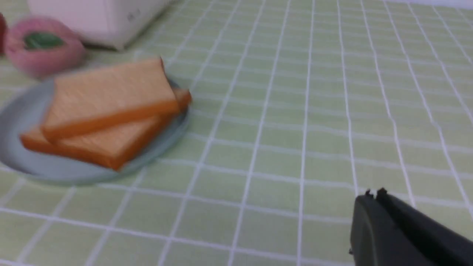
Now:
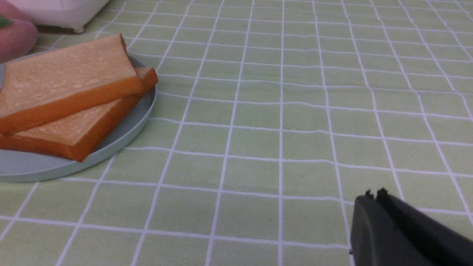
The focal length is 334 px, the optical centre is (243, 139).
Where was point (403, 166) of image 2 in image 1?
[421, 194]
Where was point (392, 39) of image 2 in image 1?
[416, 73]
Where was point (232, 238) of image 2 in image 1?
[252, 251]
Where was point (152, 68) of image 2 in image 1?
[188, 90]
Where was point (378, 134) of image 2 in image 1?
[398, 163]
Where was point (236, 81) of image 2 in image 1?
[263, 105]
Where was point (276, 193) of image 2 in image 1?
[296, 211]
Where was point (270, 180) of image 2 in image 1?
[291, 200]
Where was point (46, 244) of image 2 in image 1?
[81, 242]
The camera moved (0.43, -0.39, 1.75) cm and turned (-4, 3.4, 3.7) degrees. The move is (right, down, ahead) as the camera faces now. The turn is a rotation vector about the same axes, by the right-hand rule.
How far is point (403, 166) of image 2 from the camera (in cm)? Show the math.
In image 1: (421, 194)
Lens distortion: small
With the camera's turn undone = (421, 194) rotated by (4, -3.4, -3.7) degrees = (397, 159)
Shift in y = 159 - 166 = -7 px, too small to triangulate
Estimated depth ~ 28.1 cm
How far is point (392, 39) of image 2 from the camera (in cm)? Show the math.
In image 1: (416, 73)
Lens distortion: small
With the camera's turn undone = (416, 73) rotated by (4, -3.4, -3.7) degrees = (389, 40)
Shift in x = 389 - 392 = -3 px, too small to triangulate
Estimated depth ~ 44.2 cm
